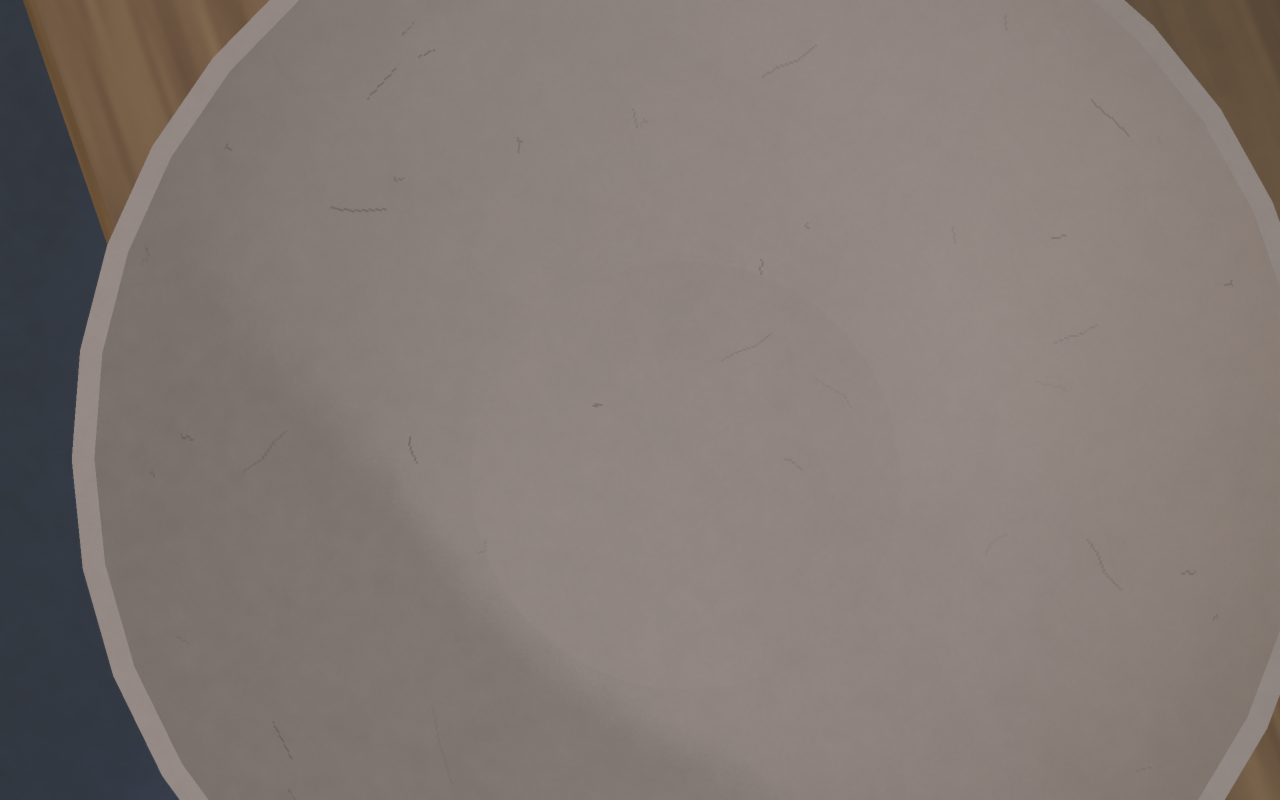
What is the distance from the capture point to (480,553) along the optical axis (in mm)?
365

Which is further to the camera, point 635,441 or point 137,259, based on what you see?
point 635,441

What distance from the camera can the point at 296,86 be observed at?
13.14 inches

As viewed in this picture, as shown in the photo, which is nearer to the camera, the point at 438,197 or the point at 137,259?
the point at 137,259

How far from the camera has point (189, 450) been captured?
0.336 m

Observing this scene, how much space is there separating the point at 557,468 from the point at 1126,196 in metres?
0.097

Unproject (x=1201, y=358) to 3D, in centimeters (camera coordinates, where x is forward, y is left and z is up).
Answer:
(33.9, -8.2, 0.6)

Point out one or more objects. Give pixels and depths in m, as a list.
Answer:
- bowl [689,408]: 0.369 m

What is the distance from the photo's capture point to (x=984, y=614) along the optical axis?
14.18 inches

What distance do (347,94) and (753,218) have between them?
0.228 feet

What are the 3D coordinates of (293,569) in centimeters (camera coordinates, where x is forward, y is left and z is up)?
(34.9, 5.2, -2.5)

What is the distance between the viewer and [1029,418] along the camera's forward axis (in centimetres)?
36.2

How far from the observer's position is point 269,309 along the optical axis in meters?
0.348

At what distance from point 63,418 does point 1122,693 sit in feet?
3.122

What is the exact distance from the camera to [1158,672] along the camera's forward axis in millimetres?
335

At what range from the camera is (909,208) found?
36.6 centimetres

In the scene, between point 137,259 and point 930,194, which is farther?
point 930,194
